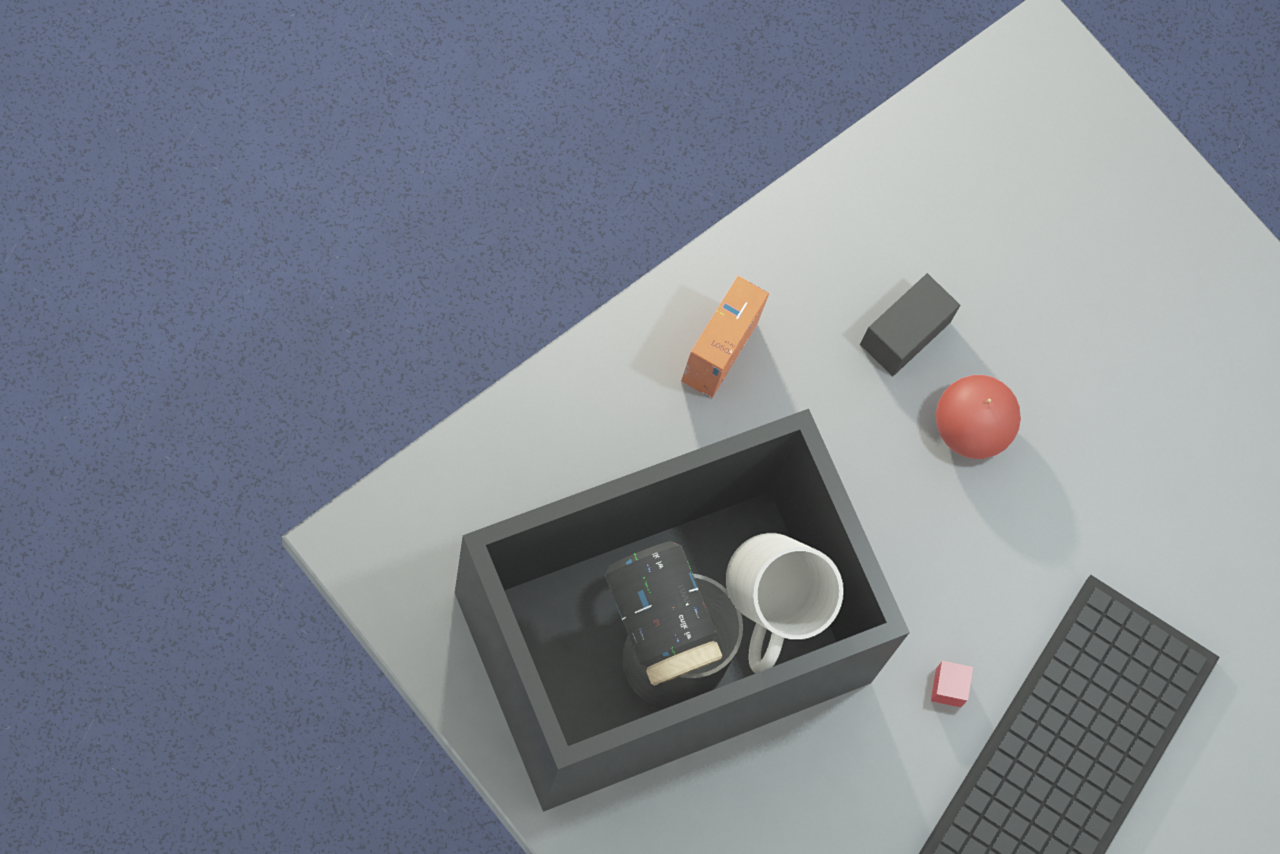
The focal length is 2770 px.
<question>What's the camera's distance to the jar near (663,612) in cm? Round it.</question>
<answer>215</answer>
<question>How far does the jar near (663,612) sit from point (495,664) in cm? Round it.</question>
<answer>17</answer>
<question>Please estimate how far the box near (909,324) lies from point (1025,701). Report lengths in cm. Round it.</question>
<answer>34</answer>
